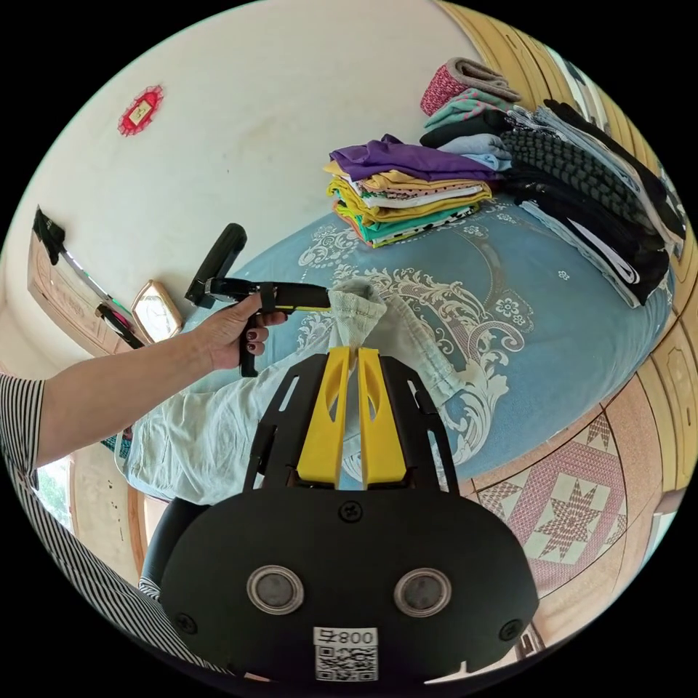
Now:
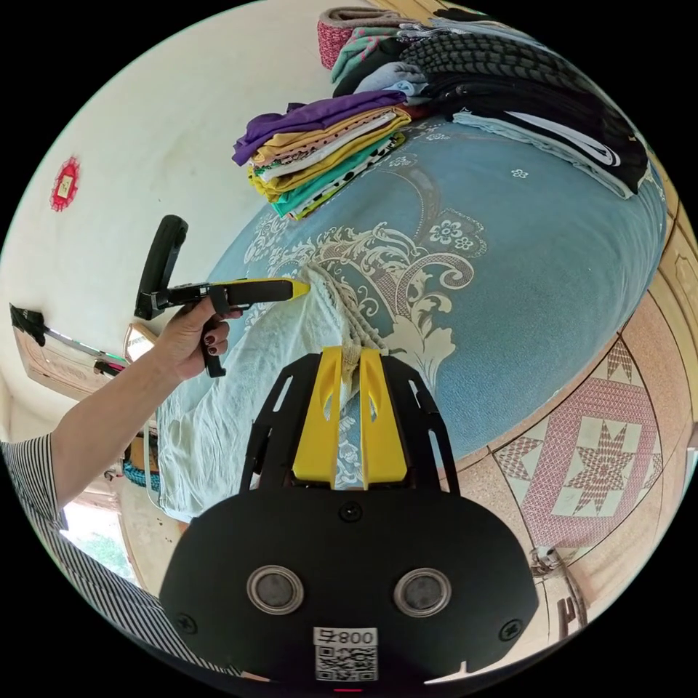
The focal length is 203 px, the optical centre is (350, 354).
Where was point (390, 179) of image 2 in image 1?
[464, 244]
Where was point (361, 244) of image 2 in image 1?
[439, 293]
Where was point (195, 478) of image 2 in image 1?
[198, 463]
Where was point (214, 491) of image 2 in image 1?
[227, 480]
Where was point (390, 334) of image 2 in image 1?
[463, 371]
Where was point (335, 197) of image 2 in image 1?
[411, 240]
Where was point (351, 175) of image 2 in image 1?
[430, 226]
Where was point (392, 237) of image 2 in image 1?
[467, 297]
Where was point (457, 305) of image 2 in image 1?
[512, 361]
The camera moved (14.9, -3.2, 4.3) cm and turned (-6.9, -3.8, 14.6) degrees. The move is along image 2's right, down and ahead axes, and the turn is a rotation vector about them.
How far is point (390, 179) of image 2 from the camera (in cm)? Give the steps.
Same point in image 1: (464, 244)
Lens distortion: too large to triangulate
Depth: about 32.7 cm
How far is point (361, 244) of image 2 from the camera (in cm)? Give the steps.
Same point in image 1: (439, 293)
Lens distortion: too large to triangulate
Depth: about 31.6 cm
